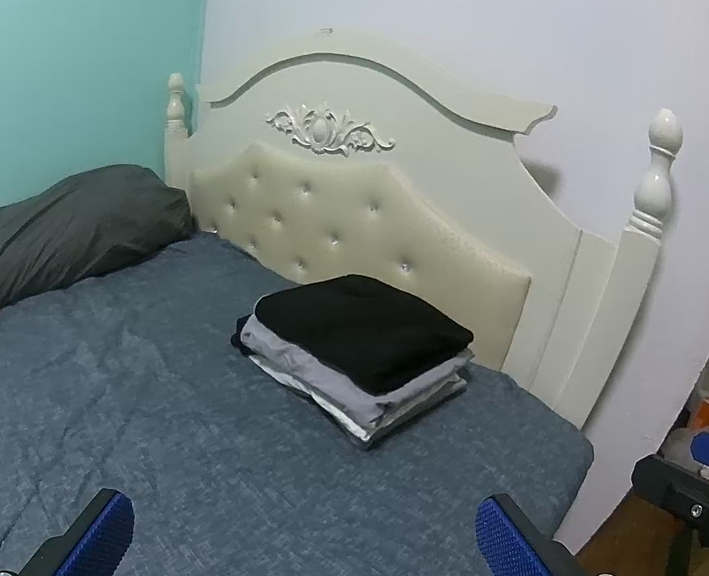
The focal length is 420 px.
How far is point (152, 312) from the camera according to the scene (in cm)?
90.2

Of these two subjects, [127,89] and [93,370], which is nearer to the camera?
[93,370]

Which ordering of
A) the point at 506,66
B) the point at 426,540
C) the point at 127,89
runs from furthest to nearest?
the point at 127,89, the point at 506,66, the point at 426,540

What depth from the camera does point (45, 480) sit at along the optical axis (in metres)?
0.44

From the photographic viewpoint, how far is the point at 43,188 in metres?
1.06

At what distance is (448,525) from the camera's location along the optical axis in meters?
0.48

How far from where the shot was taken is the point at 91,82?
1.06 m

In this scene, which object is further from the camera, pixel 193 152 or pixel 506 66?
pixel 193 152

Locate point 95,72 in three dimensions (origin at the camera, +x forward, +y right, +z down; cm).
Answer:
(106.0, -79.6, -75.7)

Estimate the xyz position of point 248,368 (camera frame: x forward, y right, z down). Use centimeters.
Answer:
(76.7, -20.0, 14.9)

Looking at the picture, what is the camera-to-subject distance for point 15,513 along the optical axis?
37.2cm

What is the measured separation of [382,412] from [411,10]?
2.839 feet

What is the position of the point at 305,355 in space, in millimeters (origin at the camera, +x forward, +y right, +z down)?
(653, -77, 106)

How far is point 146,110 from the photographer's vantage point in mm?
1256

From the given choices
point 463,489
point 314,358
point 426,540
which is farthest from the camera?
point 314,358

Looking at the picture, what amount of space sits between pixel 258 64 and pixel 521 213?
0.75m

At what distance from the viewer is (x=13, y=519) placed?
363 millimetres

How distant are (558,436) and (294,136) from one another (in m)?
0.87

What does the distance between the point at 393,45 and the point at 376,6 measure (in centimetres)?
22.9

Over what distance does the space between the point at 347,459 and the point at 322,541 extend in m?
0.15

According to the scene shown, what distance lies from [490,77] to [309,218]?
540mm

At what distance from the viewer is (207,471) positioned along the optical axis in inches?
20.87

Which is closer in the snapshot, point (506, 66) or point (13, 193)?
point (506, 66)
